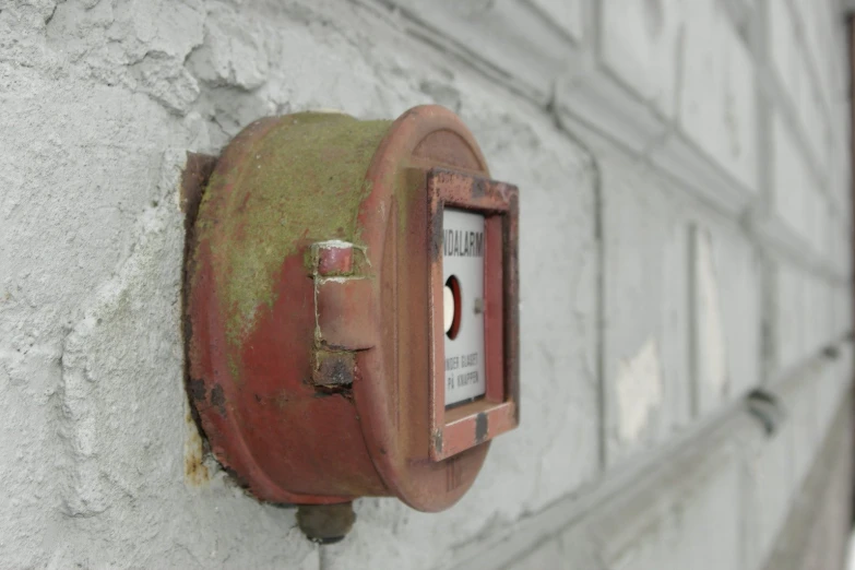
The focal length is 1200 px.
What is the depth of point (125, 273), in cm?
44.3
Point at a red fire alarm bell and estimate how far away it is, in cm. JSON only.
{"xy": [355, 312], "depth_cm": 43.6}
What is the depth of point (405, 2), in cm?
60.2
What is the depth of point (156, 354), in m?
0.456
